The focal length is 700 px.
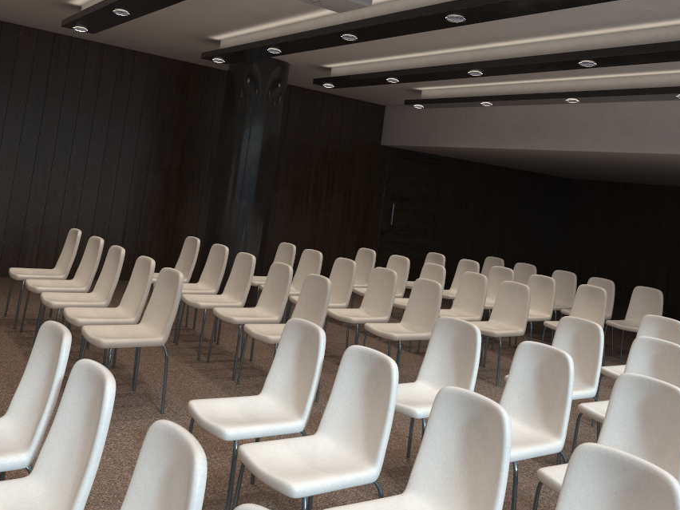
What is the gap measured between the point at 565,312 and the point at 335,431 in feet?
20.2

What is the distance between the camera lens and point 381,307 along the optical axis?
6.83m

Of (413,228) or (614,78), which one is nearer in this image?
(614,78)

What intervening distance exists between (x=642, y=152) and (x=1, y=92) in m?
7.83

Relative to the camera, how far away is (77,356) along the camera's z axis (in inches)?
232

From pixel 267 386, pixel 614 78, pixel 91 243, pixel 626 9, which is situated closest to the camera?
pixel 267 386

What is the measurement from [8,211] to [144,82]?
7.94 ft

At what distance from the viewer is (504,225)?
14226mm

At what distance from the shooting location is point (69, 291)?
612 centimetres

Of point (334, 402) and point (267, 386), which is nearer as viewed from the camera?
point (334, 402)

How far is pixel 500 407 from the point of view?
2.64 m

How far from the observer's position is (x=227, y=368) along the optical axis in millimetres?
6114

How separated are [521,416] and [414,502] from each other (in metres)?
1.36

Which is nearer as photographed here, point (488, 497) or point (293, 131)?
point (488, 497)

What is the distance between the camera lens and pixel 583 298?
25.9 feet

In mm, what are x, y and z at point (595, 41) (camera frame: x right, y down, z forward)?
(2163, -1779, 5688)

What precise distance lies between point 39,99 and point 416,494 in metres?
7.76

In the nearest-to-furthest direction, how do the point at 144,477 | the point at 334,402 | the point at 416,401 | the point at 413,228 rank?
the point at 144,477 → the point at 334,402 → the point at 416,401 → the point at 413,228

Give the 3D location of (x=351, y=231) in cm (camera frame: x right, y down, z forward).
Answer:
(20, -41, 1199)

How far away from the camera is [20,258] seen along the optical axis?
899 cm

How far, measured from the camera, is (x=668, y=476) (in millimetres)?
2164

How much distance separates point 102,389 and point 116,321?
2.92m

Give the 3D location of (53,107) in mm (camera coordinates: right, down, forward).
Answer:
(-3718, -1892, 8865)
